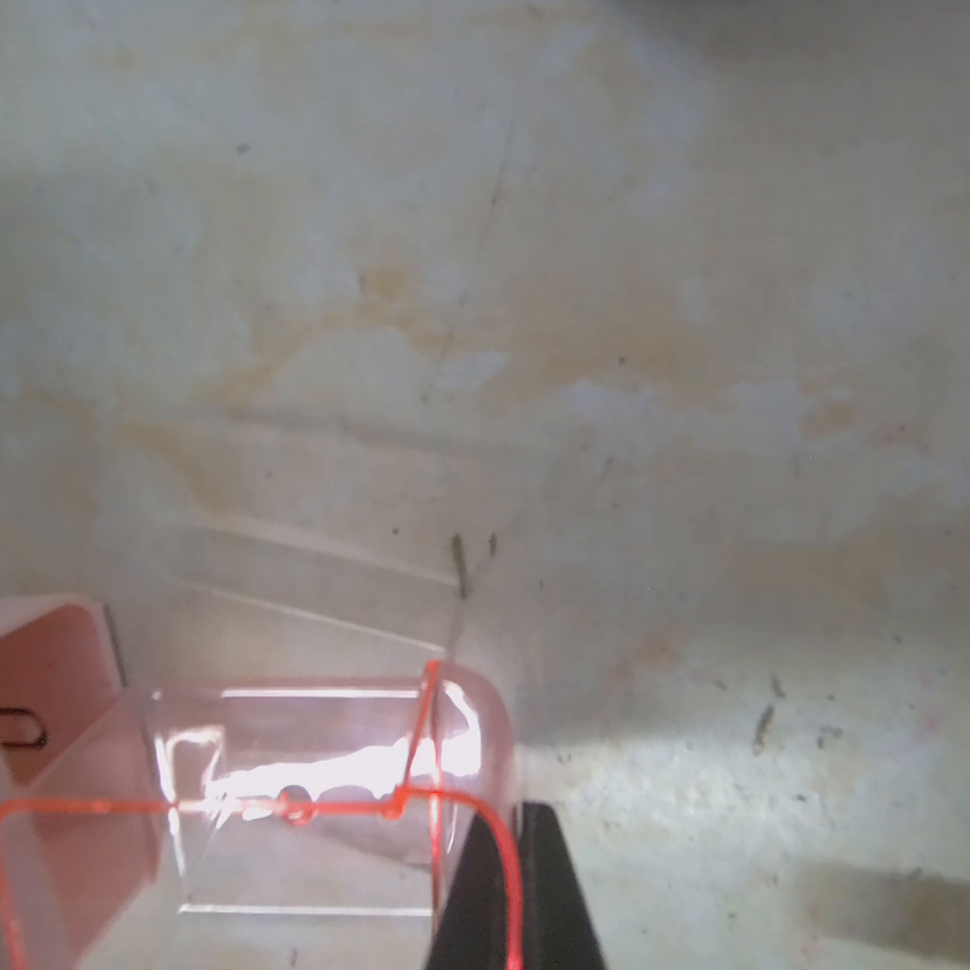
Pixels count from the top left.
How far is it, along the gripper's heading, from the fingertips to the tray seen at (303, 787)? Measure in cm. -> ~1.5 centimeters.
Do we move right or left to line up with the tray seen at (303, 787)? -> Left.
